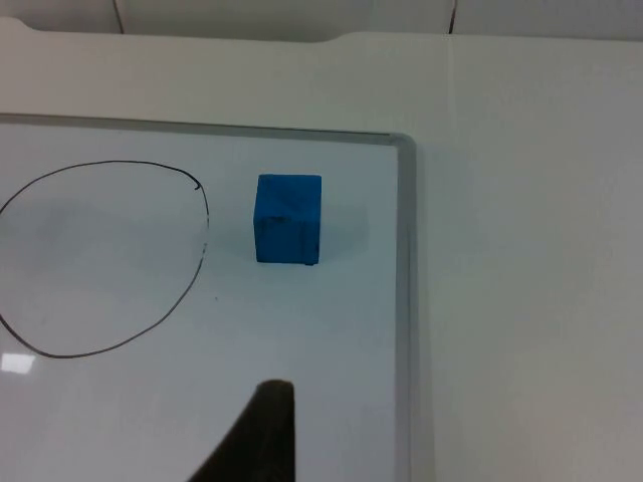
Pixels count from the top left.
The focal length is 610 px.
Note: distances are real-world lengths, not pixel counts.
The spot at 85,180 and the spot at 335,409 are 31.4 cm apart.
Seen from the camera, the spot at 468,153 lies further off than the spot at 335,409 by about 16.8 cm.
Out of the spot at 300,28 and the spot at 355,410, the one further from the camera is the spot at 300,28.
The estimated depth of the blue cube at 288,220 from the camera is 44.8 cm.
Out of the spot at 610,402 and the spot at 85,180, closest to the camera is the spot at 610,402.
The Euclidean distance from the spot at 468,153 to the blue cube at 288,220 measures 21.4 cm.
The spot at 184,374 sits 42.1 cm from the camera.
